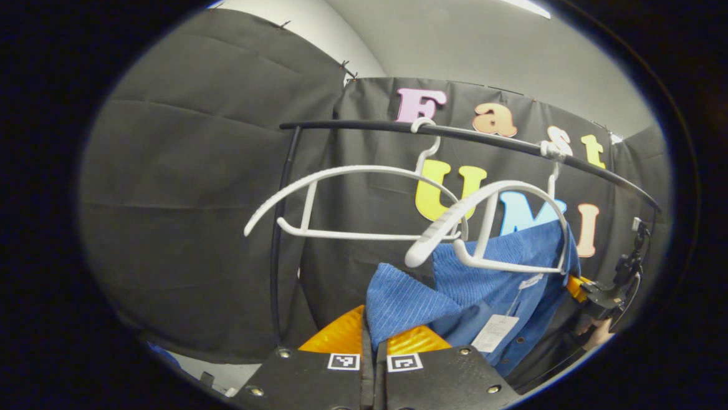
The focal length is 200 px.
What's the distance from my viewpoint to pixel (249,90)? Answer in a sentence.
The z-distance from the camera to pixel (249,90) is 63.0 cm.

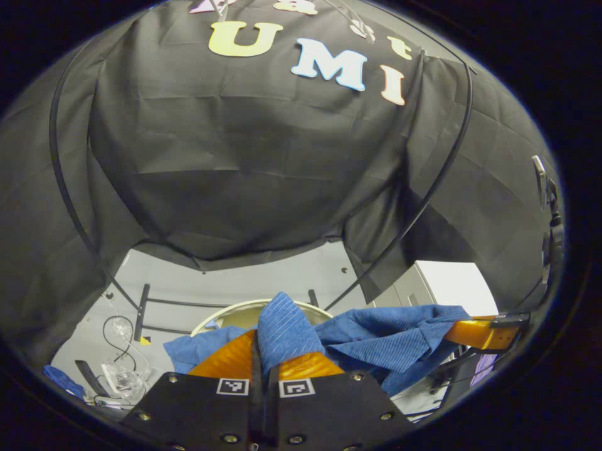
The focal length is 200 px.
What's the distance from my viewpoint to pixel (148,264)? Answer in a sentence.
The z-distance from the camera to pixel (148,264) is 89.1 cm.

